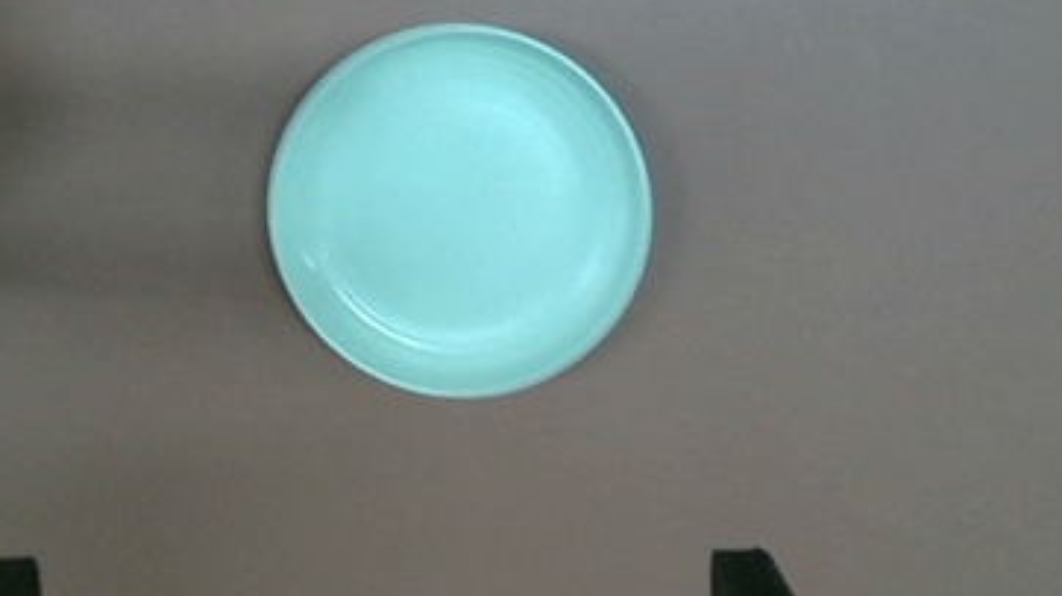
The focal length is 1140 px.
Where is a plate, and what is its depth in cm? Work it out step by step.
Pixel: (462, 206)
Edges: (268, 211), (649, 211)
Apparent size = 649 - 268 = 381 px
True size: about 19.9 cm
Depth = focal length * true size / apparent size = 1140 * 19.9 / 381 = 59.5 cm
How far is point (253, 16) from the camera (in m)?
0.598
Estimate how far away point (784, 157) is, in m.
0.608
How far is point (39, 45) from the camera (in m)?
0.601
